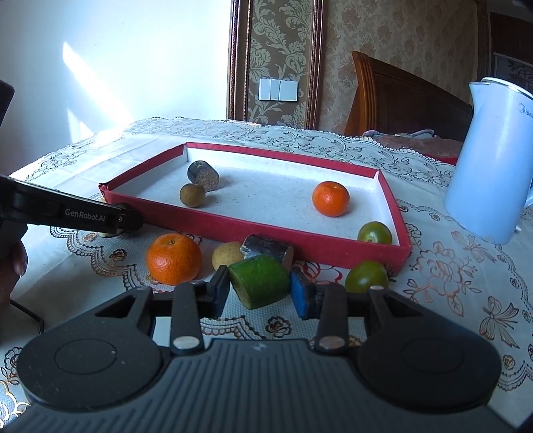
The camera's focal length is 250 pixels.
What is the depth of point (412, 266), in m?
0.206
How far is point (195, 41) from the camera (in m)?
0.762
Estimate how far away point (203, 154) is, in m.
0.396
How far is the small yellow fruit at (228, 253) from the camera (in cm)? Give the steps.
Real size ≈ 2.4 cm
Edge pixels: (211, 259), (240, 250)
Size in the image = √((240 - 211)² + (259 - 250)²) = 30 px
Distance = focal length · real size / size in the image = 250 · 2.4 / 30 = 20.0 cm
